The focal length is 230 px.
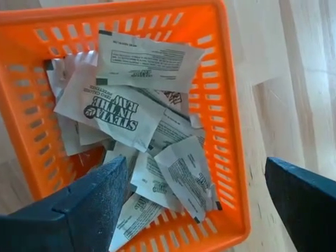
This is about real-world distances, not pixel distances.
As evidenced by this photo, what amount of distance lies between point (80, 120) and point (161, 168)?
0.198 feet

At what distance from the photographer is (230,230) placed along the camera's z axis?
155 millimetres

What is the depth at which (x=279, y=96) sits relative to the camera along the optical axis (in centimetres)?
20.9

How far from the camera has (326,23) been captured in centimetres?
21.0

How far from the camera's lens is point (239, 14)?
0.603ft

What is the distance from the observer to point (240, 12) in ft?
0.603

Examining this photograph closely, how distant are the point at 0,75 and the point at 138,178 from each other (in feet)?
0.299

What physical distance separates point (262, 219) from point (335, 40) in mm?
195

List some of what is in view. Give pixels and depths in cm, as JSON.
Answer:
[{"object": "orange basket", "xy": [230, 126], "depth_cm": 13.9}]

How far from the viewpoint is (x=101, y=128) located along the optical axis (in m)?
0.137

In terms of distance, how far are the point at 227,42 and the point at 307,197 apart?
0.090 metres

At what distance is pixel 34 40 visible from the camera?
0.374 ft

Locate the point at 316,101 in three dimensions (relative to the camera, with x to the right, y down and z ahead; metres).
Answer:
(0.151, -0.025, 0.224)

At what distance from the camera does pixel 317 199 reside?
0.070 metres

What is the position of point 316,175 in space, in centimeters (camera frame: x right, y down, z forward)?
(5.5, 1.8, 8.1)

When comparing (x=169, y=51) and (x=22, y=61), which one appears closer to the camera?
(x=22, y=61)

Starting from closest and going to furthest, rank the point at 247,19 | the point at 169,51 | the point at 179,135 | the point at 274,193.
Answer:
the point at 274,193
the point at 169,51
the point at 179,135
the point at 247,19
